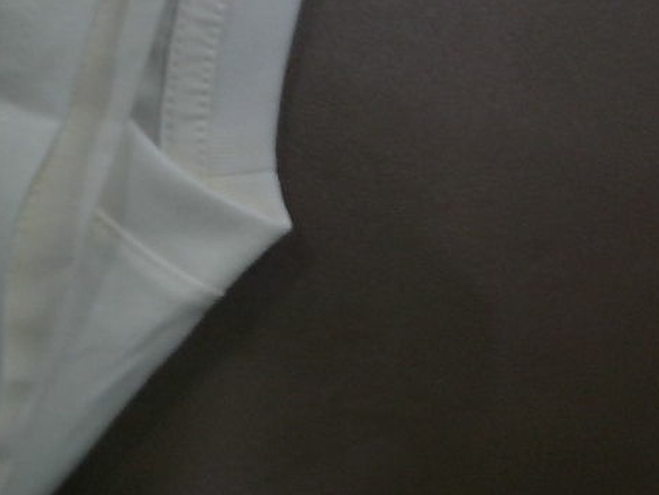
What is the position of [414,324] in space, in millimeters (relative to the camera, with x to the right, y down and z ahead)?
(23, 20, 177)

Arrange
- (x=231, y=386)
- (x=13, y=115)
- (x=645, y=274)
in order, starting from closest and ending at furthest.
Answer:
(x=13, y=115) → (x=231, y=386) → (x=645, y=274)

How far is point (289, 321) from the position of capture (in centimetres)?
16.7

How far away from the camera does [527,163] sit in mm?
181

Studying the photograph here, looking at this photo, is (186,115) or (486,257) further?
(486,257)

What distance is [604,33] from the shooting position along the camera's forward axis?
18.3 cm

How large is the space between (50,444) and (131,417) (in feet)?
0.062

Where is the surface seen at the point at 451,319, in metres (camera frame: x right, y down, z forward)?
(0.033, 0.019, 0.179)

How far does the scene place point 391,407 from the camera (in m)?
0.177

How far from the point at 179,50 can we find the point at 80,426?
0.302 ft

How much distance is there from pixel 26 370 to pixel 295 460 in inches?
2.76

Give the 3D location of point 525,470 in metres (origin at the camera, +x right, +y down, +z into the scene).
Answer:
(0.055, 0.063, 0.190)

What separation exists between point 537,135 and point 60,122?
0.123 meters

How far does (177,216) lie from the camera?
0.154 m

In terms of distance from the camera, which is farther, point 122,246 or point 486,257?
point 486,257

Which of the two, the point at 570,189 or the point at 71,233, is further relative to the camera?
the point at 570,189

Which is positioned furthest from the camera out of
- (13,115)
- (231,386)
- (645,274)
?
(645,274)

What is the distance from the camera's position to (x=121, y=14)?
0.149m

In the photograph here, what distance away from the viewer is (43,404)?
0.151 m

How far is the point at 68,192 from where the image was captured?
0.484 ft

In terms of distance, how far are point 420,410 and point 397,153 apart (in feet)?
0.227

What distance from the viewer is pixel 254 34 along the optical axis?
158 mm
